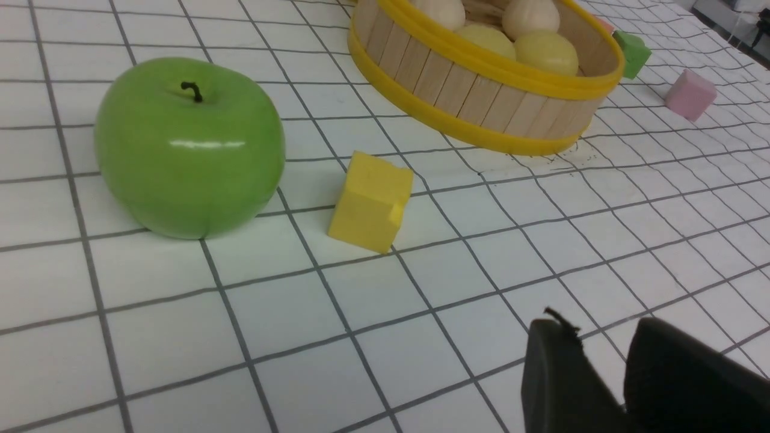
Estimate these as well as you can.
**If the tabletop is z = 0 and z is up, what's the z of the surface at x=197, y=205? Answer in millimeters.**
approximately 32 mm

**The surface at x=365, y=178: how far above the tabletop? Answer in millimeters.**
approximately 32 mm

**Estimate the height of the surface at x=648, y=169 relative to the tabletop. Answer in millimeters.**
approximately 0 mm

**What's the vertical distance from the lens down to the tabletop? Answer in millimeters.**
approximately 204 mm

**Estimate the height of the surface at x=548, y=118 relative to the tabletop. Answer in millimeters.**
approximately 33 mm

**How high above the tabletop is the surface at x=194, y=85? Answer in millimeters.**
approximately 69 mm

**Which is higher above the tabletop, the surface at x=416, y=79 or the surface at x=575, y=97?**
the surface at x=575, y=97

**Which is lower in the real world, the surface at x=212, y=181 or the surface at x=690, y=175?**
the surface at x=690, y=175

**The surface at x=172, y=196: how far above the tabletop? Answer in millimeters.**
approximately 36 mm

